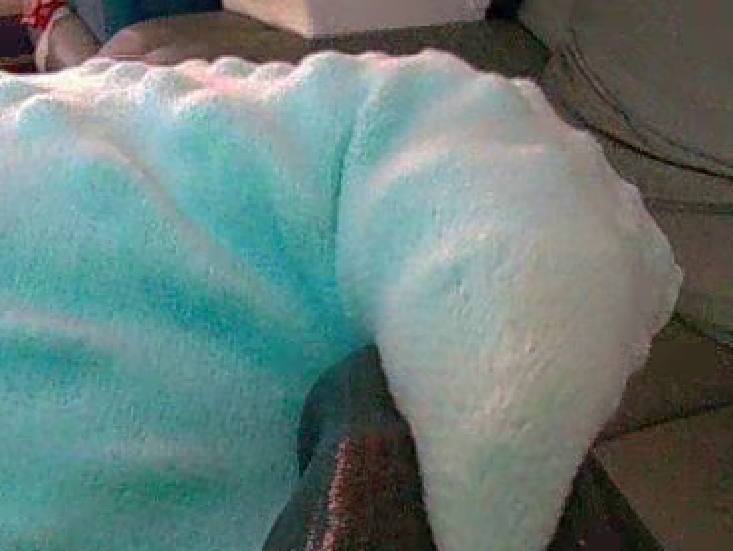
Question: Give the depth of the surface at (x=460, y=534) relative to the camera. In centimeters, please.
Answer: 6.2 cm

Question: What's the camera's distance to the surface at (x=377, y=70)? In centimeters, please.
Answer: 11.7 cm

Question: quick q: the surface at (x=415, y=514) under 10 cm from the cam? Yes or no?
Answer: Yes

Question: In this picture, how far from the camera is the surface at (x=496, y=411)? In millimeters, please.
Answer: 64 mm

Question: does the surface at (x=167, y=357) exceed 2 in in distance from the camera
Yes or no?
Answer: Yes

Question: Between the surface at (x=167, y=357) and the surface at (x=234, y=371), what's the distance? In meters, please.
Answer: 0.009 m

